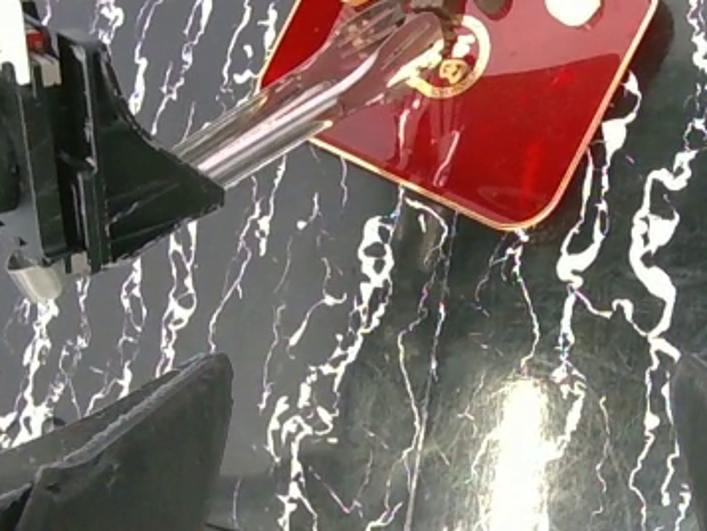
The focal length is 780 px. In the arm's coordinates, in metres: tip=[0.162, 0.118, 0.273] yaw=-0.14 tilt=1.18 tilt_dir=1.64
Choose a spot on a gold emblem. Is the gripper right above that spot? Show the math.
Gold emblem: at (442, 72)
Where the gripper would land: (700, 434)
Error right in the picture ≈ -0.135 m
Error up in the picture ≈ 0.224 m
Picture right, in the arm's axes = (cos(yaw), sin(yaw)) = (cos(-0.14), sin(-0.14)) = (0.990, -0.140)
Picture up, in the arm's axes = (-sin(yaw), cos(yaw)) = (0.140, 0.990)
Move = error right * picture right + error up * picture up = -0.135 * (0.990, -0.140) + 0.224 * (0.140, 0.990) = (-0.102, 0.241) m
Target = tip + move = (0.162, 0.118) + (-0.102, 0.241) = (0.060, 0.359) m
Length of the move = sqrt((-0.102)^2 + 0.241^2) = 0.262 m
Lined up (within 0.02 m)? 0.262 >= 0.02, so no
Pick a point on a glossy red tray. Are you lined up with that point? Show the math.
Glossy red tray: at (492, 127)
Where the gripper would land: (700, 434)
Error right in the picture ≈ -0.103 m
Error up in the picture ≈ 0.181 m
Picture right, in the arm's axes = (cos(yaw), sin(yaw)) = (cos(-0.14), sin(-0.14)) = (0.990, -0.140)
Picture up, in the arm's axes = (-sin(yaw), cos(yaw)) = (0.140, 0.990)
Move = error right * picture right + error up * picture up = -0.103 * (0.990, -0.140) + 0.181 * (0.140, 0.990) = (-0.077, 0.194) m
Target = tip + move = (0.162, 0.118) + (-0.077, 0.194) = (0.085, 0.312) m
Length of the move = sqrt((-0.077)^2 + 0.194^2) = 0.209 m
Lined up (within 0.02 m)? 0.209 >= 0.02, so no
